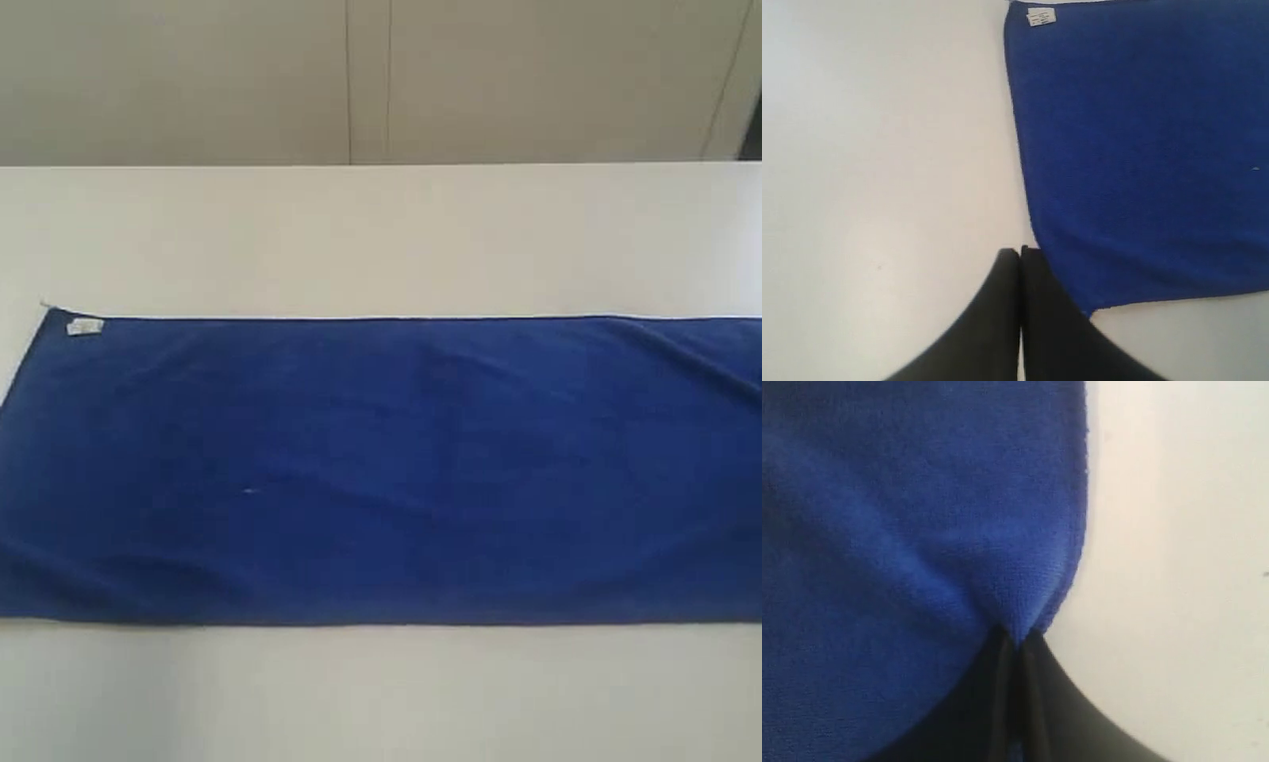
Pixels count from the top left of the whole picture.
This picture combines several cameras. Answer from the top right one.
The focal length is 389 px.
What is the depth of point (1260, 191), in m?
0.327
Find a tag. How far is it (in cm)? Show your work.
Pixel: (1039, 15)
Edges: (1027, 18), (1055, 15)
Apparent span = √((1055 - 1027)² + (18 - 15)²) = 28 px
True span ≈ 2.8 cm
Distance from the camera = focal length · true span / apparent span = 389 · 2.8 / 28 = 38.9 cm
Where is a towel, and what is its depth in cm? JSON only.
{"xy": [1142, 152], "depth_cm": 34.3}
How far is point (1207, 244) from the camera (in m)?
0.314
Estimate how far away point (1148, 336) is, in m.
0.304
